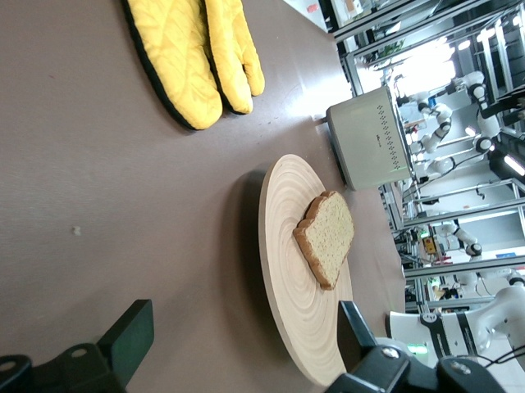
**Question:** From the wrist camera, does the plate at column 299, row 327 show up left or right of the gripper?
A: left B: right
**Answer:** B

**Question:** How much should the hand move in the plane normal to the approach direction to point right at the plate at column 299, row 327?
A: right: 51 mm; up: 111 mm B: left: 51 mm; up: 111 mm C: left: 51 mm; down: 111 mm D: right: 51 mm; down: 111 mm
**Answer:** D

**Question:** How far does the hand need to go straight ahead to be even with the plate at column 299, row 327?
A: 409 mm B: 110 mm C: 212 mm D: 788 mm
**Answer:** C

